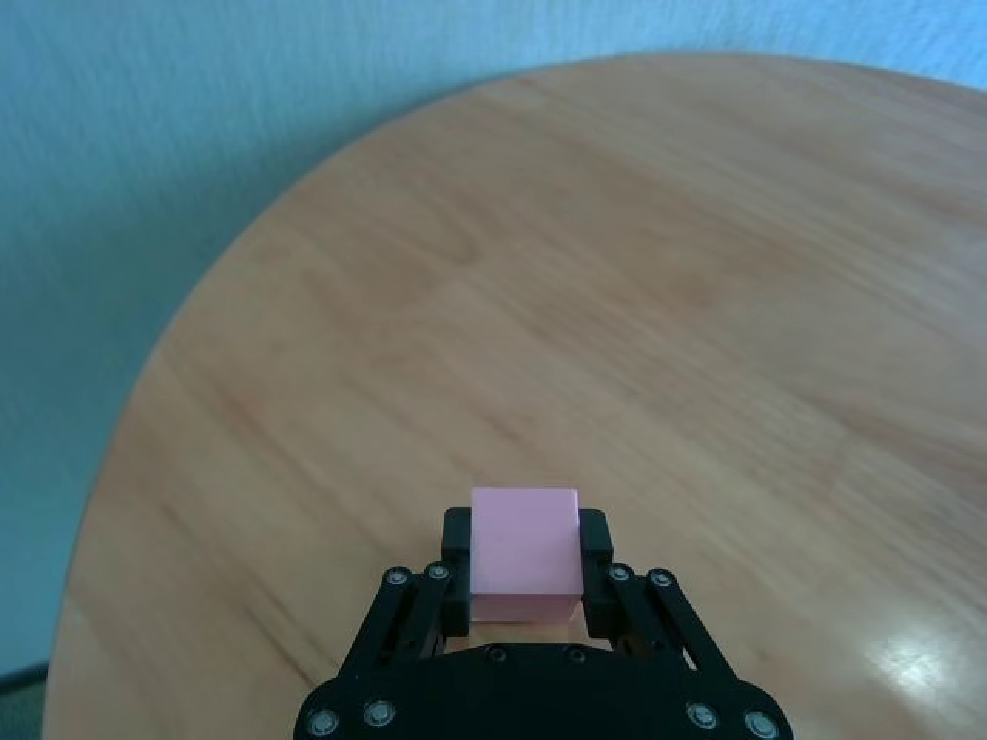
open gripper how much for the pink block @ (526, 561)? Use inches. -> 1.1 inches
Could you estimate how far the pink block @ (526, 561) is from the camera? Use inches. -> 6.1 inches
